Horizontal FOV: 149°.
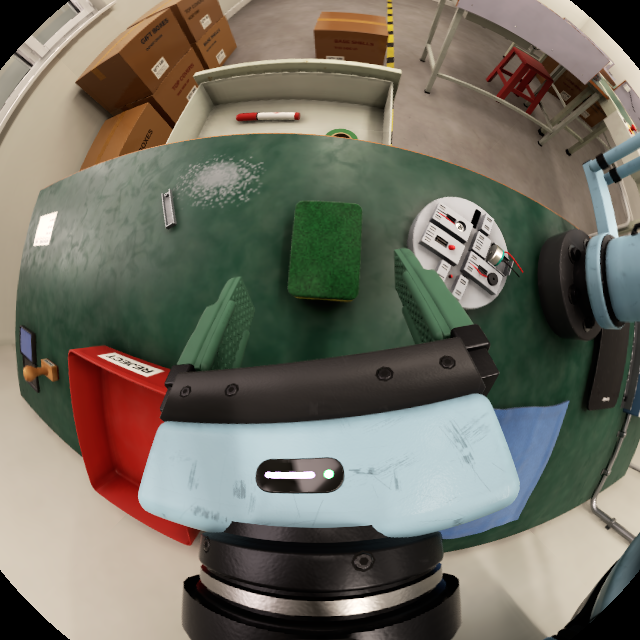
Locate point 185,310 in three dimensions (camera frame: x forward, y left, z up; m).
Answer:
(0.257, 0.157, 0.011)

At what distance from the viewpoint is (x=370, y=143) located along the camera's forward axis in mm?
244

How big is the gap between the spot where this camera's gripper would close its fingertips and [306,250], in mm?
78

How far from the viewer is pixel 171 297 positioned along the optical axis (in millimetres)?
258

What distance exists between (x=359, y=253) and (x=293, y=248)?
6.1cm

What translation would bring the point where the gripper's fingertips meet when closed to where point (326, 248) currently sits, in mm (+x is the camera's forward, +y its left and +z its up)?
(65, -6, 40)

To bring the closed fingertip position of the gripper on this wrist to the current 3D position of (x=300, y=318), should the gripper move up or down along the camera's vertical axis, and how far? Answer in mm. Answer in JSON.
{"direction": "down", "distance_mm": 23}

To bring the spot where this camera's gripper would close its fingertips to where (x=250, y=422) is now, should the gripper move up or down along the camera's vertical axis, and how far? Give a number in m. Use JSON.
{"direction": "down", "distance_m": 0.051}

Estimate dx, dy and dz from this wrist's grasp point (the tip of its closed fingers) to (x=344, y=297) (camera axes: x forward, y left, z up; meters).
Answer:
(0.065, -0.022, -0.005)

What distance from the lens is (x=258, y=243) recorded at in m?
0.252

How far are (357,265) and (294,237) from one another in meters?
0.064

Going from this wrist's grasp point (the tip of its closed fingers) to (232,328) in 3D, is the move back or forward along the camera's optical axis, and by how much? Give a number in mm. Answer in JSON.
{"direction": "back", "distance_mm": 26}

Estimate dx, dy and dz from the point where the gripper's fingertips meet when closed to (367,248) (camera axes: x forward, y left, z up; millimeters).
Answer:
(95, -50, 50)

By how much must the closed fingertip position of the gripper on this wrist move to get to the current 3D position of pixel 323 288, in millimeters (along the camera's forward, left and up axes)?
(66, -3, 3)

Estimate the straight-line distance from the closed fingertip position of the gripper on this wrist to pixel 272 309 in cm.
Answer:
11.3

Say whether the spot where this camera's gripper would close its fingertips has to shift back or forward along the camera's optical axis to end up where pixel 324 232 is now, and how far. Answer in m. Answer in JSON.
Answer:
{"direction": "forward", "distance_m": 0.065}

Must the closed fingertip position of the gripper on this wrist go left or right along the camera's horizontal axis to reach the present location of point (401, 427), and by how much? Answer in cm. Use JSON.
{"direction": "right", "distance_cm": 1.8}

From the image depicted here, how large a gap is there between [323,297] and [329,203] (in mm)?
91

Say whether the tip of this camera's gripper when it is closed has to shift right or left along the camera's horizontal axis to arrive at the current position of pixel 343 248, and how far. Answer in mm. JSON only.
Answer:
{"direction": "right", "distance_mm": 22}

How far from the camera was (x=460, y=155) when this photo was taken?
3.128 feet
